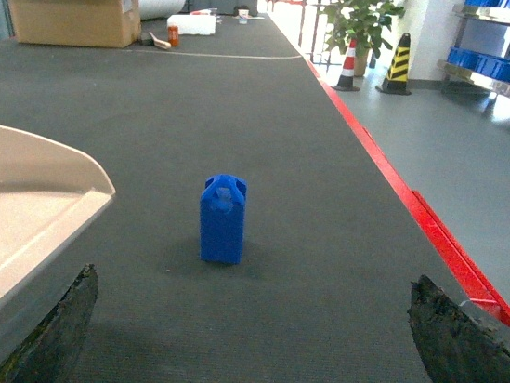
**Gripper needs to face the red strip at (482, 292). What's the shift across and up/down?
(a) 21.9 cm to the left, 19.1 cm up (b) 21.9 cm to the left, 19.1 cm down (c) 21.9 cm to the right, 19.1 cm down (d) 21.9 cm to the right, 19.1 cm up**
c

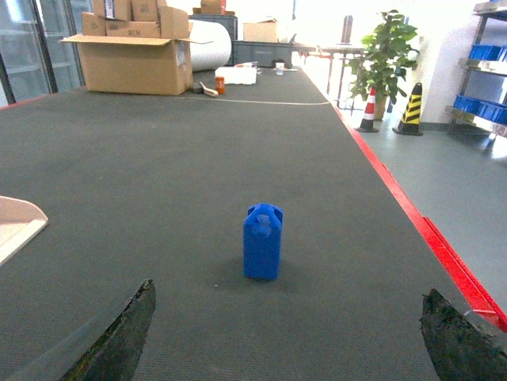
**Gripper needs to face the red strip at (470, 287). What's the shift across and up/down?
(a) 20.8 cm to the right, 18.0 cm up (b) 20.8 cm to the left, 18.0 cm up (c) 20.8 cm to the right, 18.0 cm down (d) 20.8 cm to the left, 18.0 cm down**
c

